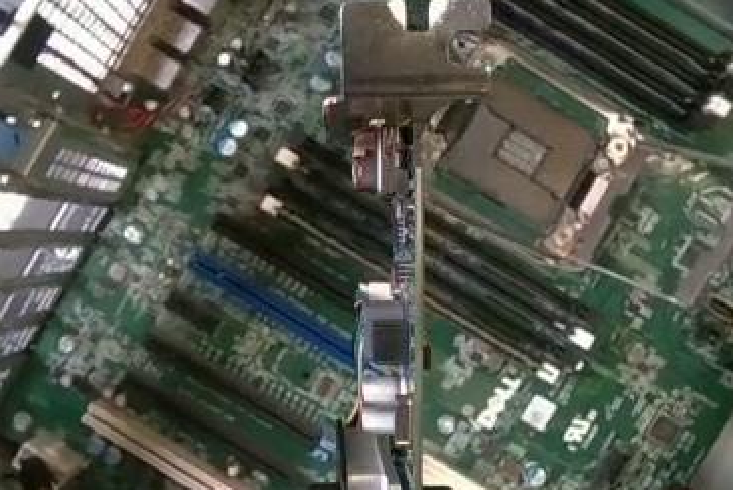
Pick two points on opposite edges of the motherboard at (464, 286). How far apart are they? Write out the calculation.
True size ~ 29.3 cm
Edges: (137, 113), (724, 424)
Size in the image = sqrt((724 - 137)**2 + (424 - 113)**2) = 664 px
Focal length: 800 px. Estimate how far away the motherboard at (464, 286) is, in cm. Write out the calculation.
Depth = focal length * true size / size in the image = 800 * 29.3 / 664 = 35.3 cm
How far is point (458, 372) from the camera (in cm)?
35.4
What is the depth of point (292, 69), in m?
0.352
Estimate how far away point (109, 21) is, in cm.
29.1
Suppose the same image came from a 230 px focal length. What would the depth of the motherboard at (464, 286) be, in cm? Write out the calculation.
Depth = focal length * true size / size in the image = 230 * 29.3 / 664 = 10.1 cm
